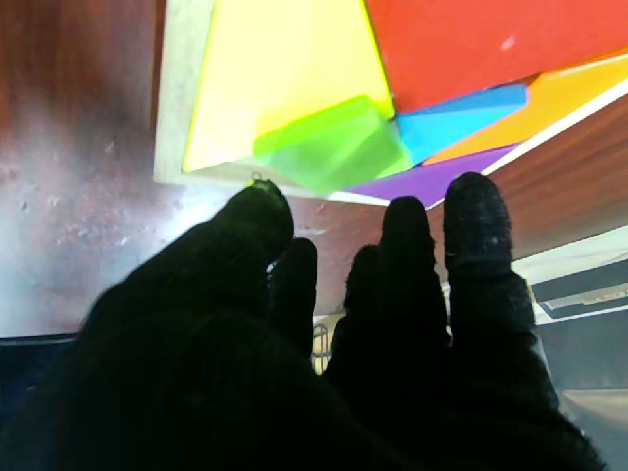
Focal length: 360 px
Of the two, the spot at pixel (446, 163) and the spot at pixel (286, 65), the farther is the spot at pixel (446, 163).
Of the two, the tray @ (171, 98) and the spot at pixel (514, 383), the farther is the tray @ (171, 98).
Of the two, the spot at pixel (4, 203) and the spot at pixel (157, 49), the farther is the spot at pixel (4, 203).
